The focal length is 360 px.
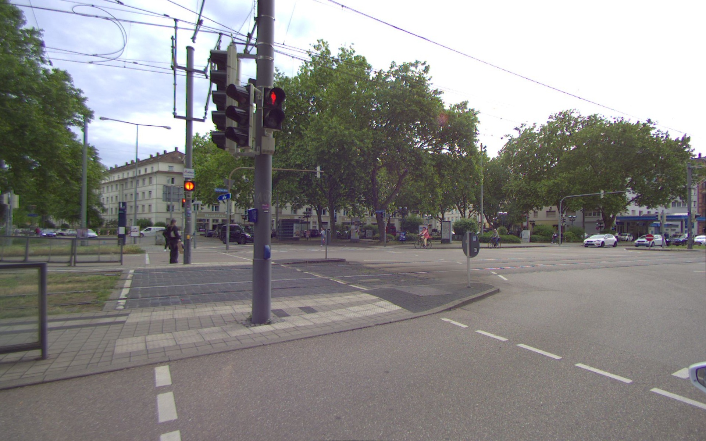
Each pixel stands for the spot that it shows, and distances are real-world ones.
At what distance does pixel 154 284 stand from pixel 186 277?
4.42ft

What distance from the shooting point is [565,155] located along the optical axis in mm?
59417

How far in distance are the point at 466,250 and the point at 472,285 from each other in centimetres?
91

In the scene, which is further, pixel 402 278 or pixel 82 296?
pixel 402 278

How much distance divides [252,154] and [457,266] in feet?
33.1

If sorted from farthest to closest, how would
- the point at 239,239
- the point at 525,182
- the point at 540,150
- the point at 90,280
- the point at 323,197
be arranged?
the point at 525,182
the point at 540,150
the point at 323,197
the point at 239,239
the point at 90,280

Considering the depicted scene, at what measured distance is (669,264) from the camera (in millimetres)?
14772

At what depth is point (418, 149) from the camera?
32.5 metres

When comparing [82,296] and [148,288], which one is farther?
[148,288]

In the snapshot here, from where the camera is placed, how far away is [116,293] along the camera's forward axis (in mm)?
7526

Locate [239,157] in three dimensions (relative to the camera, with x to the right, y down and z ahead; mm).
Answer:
(-1667, -901, 5172)

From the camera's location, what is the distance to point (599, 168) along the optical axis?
5604cm

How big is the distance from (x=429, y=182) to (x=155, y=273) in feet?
120

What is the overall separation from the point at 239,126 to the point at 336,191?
44599mm

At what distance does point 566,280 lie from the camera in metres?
10.1

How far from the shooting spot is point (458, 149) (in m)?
35.7

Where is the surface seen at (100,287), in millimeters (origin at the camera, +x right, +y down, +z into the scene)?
(-5777, 1399, 8209)

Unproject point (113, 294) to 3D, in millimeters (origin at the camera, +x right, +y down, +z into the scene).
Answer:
(-5019, 1411, 7495)

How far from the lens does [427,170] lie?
1253 inches

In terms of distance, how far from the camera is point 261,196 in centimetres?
515

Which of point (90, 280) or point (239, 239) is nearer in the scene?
point (90, 280)

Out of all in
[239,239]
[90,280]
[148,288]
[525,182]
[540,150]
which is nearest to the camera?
[148,288]

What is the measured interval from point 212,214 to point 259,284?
77.6 meters
